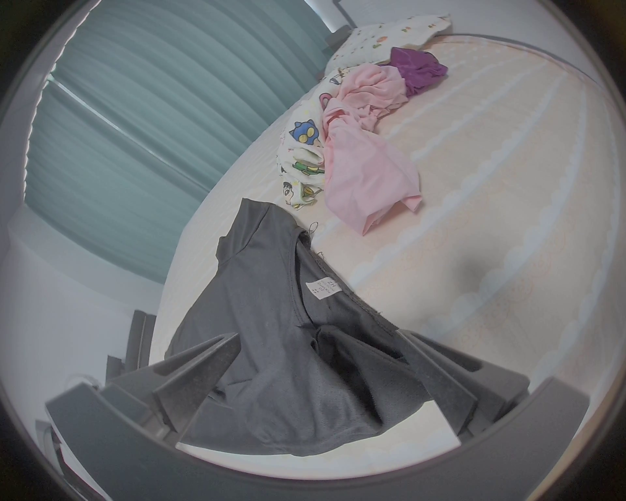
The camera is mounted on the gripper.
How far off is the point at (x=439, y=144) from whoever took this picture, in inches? approx. 6.1 in
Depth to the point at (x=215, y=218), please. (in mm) approx. 581 mm
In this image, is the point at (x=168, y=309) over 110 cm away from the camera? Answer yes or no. no
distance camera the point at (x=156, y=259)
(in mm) approx. 1625 mm
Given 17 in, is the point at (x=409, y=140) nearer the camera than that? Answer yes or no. yes
